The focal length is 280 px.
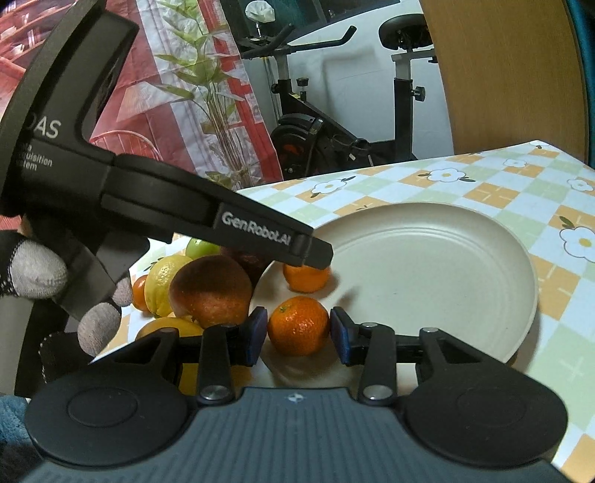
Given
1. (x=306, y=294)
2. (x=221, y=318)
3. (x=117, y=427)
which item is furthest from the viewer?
(x=306, y=294)

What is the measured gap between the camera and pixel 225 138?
108.4 cm

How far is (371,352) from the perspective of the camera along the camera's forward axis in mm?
77

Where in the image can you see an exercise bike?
(334, 133)

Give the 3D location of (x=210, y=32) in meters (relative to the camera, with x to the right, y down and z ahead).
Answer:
(-0.370, -0.917, 0.898)

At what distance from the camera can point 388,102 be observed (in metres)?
1.107

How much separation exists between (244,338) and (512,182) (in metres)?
0.354

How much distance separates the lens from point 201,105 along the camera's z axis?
98.1 cm

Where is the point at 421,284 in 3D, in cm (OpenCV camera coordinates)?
(9.0, 2.8, 18.6)

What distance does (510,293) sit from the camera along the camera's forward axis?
13.6 centimetres

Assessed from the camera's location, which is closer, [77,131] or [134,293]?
[77,131]

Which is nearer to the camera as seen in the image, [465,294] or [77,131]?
[77,131]

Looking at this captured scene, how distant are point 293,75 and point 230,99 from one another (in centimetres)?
54.3

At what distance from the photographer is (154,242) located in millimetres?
467

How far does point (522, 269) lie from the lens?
0.134 meters

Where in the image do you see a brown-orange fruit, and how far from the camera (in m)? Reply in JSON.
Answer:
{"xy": [212, 293], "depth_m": 0.176}

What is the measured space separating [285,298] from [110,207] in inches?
6.21

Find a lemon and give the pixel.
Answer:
[163, 282]

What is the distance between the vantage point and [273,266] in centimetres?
22.5

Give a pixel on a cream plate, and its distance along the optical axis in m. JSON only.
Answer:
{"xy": [438, 260], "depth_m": 0.197}

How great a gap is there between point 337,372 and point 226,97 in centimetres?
117.8
